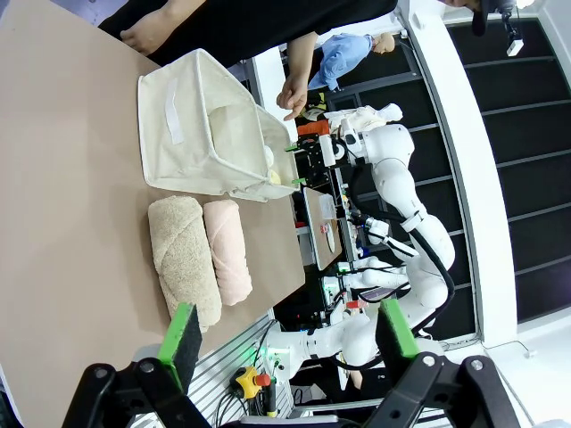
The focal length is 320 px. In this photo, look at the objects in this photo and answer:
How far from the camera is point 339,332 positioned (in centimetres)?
108.1

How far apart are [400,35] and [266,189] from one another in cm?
428.8

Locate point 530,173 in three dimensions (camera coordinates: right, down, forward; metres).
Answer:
(3.234, -0.602, 3.383)

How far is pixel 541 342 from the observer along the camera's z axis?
9.533 feet

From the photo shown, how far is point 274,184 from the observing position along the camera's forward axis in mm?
805

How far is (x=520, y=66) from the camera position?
332.1 centimetres

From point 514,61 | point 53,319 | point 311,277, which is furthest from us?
point 514,61

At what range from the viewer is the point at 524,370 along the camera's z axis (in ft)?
8.38

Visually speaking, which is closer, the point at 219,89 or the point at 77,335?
the point at 77,335

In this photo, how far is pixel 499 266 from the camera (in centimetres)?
346.1

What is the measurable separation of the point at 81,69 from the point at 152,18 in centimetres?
21.7

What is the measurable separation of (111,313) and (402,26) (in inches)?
178.94

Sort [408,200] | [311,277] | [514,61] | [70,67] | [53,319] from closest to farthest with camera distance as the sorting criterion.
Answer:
[53,319]
[70,67]
[408,200]
[311,277]
[514,61]

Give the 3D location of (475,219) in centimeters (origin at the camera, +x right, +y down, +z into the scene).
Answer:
(237.7, 0.8, 358.0)

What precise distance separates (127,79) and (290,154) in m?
0.62

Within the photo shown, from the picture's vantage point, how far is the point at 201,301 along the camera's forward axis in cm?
46.8

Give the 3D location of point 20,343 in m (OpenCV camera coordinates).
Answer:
(-0.275, 0.129, 0.238)

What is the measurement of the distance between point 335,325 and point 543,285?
13.180 ft

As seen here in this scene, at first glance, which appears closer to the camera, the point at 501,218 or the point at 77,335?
the point at 77,335

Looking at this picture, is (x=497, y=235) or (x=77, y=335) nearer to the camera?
(x=77, y=335)

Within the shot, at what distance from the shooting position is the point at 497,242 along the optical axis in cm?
348.2

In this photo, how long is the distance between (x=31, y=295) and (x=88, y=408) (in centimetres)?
29.1

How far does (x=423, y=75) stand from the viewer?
3834 millimetres
